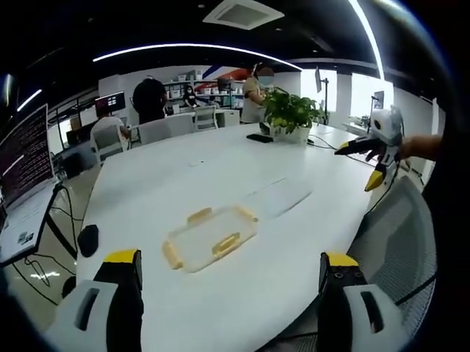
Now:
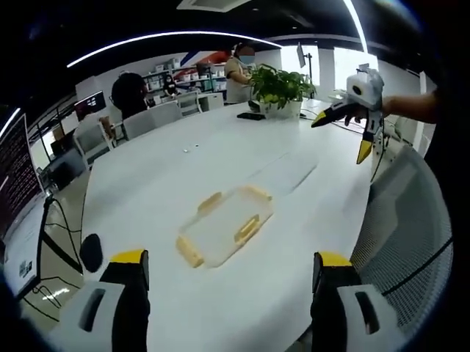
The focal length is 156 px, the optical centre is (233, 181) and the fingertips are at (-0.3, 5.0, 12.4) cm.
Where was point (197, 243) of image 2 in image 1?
[180, 249]
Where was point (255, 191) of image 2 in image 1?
[243, 211]
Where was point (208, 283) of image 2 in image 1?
[182, 285]
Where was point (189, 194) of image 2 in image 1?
[184, 205]
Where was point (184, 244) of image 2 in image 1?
[169, 248]
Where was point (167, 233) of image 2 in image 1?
[157, 236]
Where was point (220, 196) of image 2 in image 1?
[210, 212]
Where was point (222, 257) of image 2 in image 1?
[201, 264]
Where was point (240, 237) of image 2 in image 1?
[218, 251]
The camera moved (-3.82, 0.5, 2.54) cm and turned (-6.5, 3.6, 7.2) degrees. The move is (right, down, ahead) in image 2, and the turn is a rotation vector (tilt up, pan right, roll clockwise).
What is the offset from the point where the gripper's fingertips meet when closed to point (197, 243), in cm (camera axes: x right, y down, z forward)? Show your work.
Same point in image 1: (180, 249)
Lens distortion: too large to triangulate
Depth by eye ≈ 25.0 cm
Right of the camera ≈ -6.3 cm
Down from the camera ≈ 10.9 cm
From the fingertips = (right, down, depth) − fingertips = (-6.3, 10.9, 25.0) − (-0.3, 5.0, 12.4) = (-6.0, 5.9, 12.6) cm
Between the fingers? no
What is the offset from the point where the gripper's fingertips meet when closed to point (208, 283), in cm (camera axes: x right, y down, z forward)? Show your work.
Same point in image 1: (182, 285)
Lens distortion: too large to triangulate
Depth by eye ≈ 19.2 cm
Right of the camera ≈ -3.7 cm
Down from the camera ≈ 15.1 cm
From the fingertips = (right, down, depth) − fingertips = (-3.7, 15.1, 19.2) − (-0.3, 5.0, 12.4) = (-3.4, 10.1, 6.8) cm
Between the fingers? no
